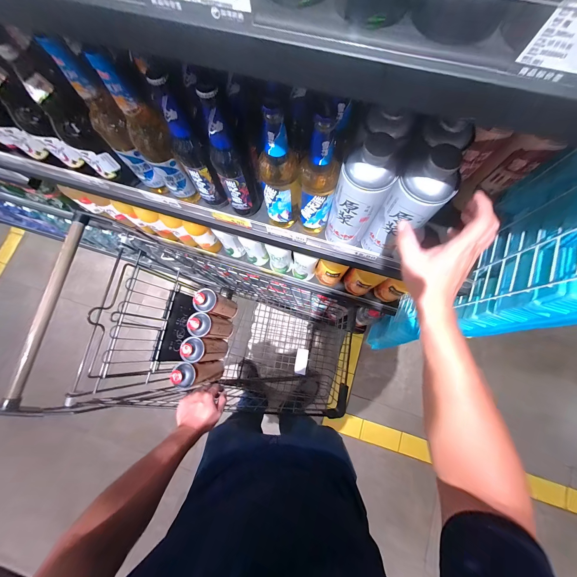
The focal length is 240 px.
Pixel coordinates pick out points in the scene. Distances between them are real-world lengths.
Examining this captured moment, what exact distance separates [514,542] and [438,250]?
30.2cm

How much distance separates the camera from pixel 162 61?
310 mm

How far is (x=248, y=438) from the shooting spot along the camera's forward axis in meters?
0.572

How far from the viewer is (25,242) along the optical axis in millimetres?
1447

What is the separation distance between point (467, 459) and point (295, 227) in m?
0.479

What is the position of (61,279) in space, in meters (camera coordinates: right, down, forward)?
(-0.535, -0.022, 0.574)

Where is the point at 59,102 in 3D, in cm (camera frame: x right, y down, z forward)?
(-38.4, -31.2, 40.9)

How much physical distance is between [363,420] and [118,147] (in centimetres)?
138.4

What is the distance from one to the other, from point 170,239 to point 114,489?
73.0cm

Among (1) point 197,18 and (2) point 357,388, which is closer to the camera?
(1) point 197,18

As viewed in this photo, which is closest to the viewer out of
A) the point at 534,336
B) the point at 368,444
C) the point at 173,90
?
the point at 173,90

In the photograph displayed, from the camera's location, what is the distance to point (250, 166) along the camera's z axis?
0.479 m

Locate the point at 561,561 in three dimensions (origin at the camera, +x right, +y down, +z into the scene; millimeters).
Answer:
(1469, 1469, 1312)

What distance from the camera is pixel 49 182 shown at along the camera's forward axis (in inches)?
32.25

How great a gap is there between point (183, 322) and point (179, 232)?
301 millimetres

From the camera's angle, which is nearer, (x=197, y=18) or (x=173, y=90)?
(x=197, y=18)

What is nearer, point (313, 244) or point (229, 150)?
point (229, 150)

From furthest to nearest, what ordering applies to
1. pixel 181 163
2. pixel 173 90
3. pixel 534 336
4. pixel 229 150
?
pixel 534 336 > pixel 181 163 > pixel 229 150 > pixel 173 90

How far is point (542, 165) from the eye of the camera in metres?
0.412

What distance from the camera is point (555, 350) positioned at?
4.704ft

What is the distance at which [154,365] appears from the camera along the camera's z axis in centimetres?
72.1

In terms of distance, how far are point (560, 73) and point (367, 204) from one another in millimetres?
216

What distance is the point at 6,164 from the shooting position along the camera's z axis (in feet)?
1.909
